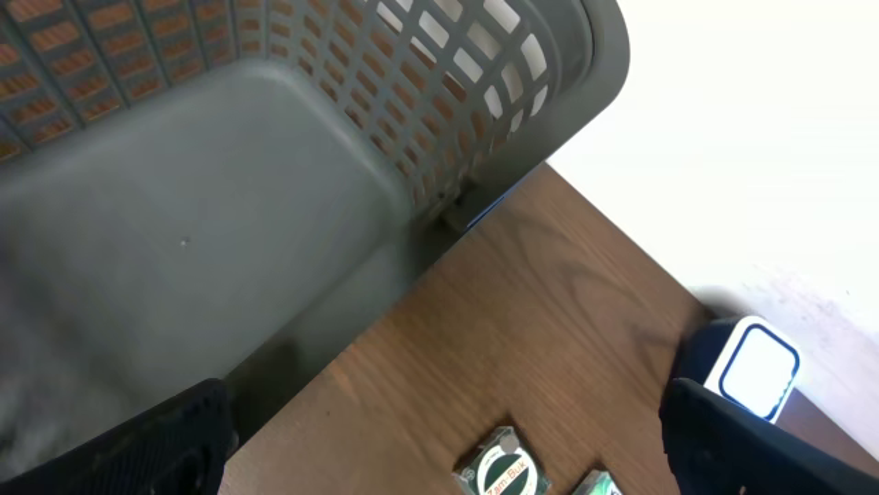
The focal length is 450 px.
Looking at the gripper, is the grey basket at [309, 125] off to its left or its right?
left
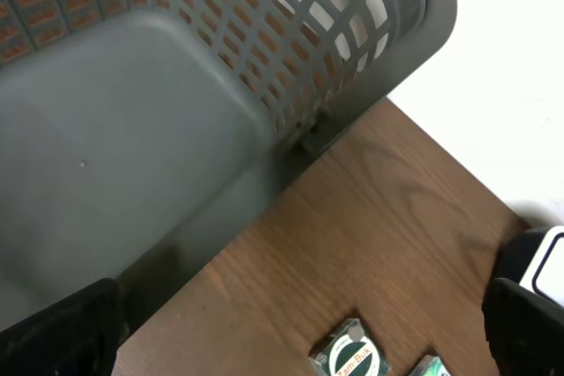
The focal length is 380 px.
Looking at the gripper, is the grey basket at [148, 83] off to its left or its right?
left
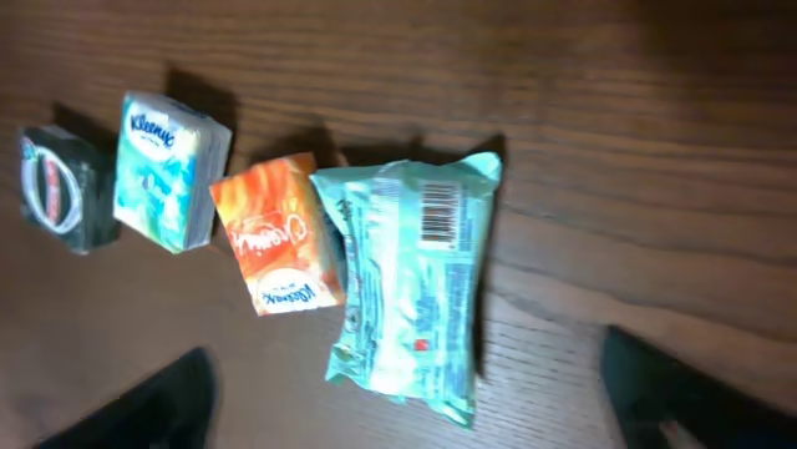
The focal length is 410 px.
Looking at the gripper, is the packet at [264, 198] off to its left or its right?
left
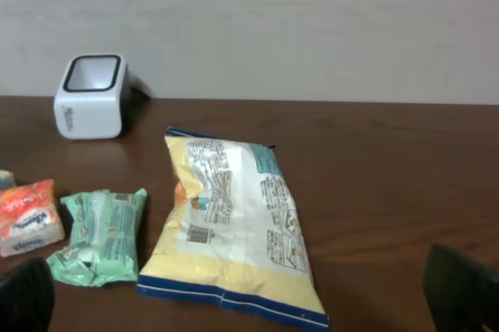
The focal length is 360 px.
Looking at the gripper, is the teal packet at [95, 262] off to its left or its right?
left
